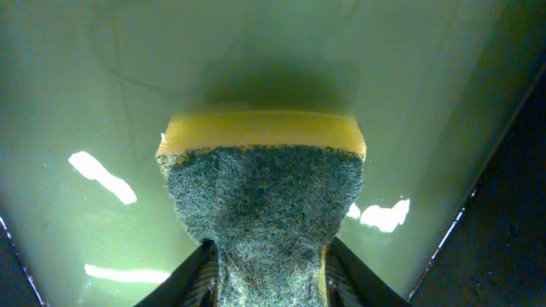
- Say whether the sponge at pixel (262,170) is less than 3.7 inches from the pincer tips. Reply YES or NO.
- YES
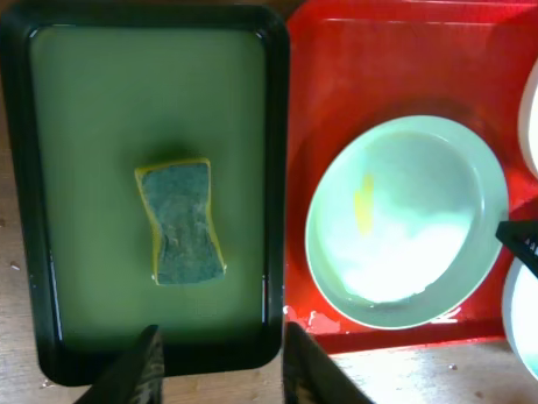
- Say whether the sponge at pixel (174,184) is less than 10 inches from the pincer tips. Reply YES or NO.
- YES
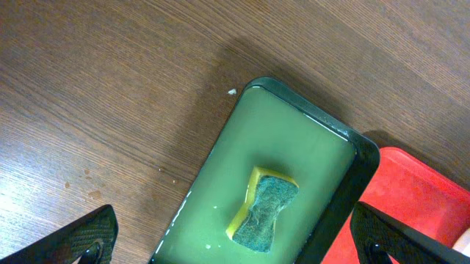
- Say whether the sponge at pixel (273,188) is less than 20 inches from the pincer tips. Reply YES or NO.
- YES
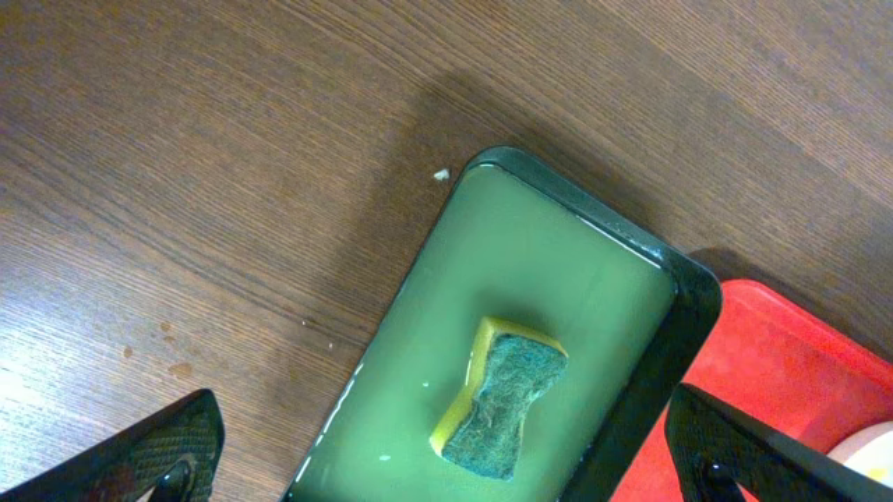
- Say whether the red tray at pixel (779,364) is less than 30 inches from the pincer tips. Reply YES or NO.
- YES
